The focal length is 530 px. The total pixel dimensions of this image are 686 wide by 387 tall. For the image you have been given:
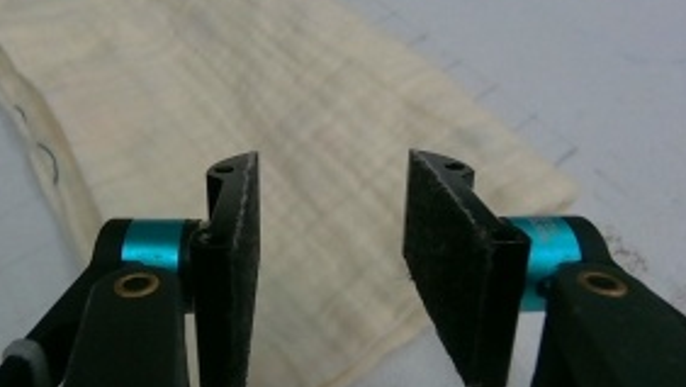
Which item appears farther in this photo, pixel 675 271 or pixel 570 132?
pixel 570 132

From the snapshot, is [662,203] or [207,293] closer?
[207,293]

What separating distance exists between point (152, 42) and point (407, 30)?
0.11 meters

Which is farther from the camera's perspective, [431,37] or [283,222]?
[431,37]

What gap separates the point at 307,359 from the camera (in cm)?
15.2

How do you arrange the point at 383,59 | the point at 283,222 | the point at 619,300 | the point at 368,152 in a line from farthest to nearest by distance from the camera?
the point at 383,59 → the point at 368,152 → the point at 283,222 → the point at 619,300

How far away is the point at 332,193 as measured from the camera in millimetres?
186

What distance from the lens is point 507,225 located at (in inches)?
3.04

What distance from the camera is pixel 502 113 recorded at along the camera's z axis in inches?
8.48

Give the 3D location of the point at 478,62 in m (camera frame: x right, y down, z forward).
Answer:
(0.057, -0.056, 0.231)

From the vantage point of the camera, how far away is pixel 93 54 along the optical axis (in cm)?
21.3

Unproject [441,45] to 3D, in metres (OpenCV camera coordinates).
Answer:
(0.042, -0.065, 0.236)

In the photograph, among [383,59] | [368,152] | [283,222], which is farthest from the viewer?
[383,59]

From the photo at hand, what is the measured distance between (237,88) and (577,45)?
0.496 feet

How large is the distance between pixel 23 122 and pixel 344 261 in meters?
0.13

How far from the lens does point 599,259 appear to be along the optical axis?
0.258 ft

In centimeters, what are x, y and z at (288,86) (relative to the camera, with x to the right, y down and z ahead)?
(-2.3, -4.3, 21.2)

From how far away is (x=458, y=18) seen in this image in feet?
0.81

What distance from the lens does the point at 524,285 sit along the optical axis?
0.08m

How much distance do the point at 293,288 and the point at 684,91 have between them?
18.4 cm

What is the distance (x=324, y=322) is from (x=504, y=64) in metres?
0.14

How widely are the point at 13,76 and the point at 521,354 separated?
213mm

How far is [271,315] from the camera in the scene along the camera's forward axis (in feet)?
0.52
